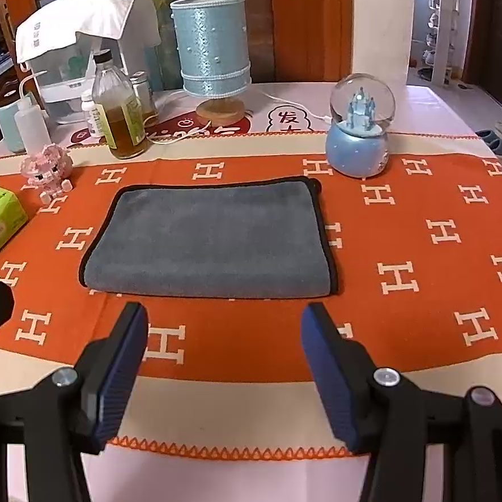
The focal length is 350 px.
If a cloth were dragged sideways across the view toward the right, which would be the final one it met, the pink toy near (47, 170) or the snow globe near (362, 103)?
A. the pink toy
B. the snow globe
B
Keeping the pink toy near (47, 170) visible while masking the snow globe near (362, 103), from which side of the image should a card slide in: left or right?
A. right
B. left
A
